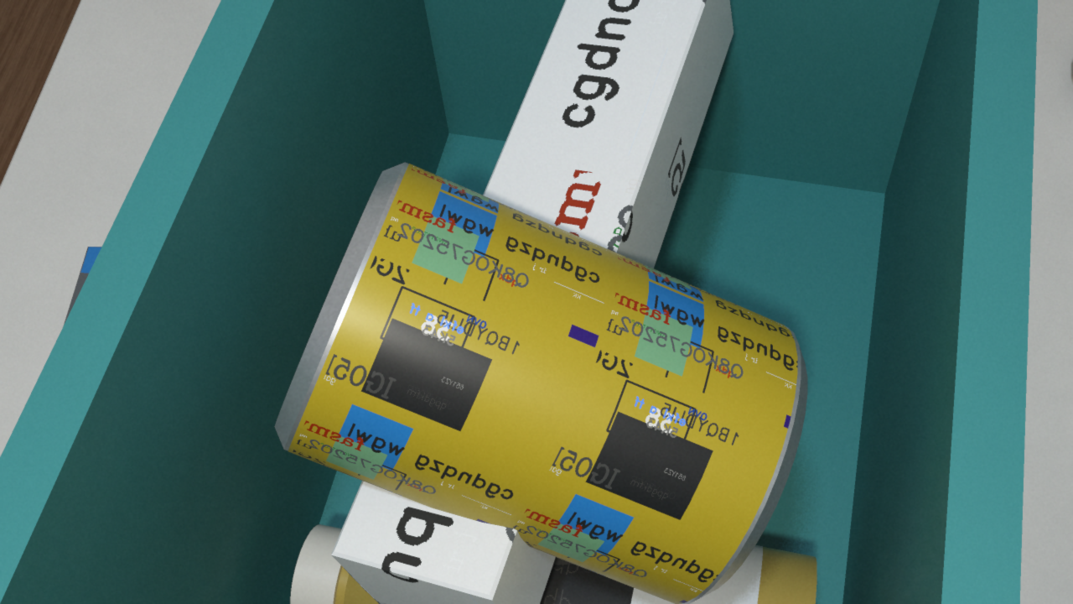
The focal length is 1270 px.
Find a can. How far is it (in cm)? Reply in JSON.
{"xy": [548, 389], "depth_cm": 27.3}
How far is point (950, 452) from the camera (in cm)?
24.7
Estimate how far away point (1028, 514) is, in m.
0.416
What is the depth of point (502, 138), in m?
0.508
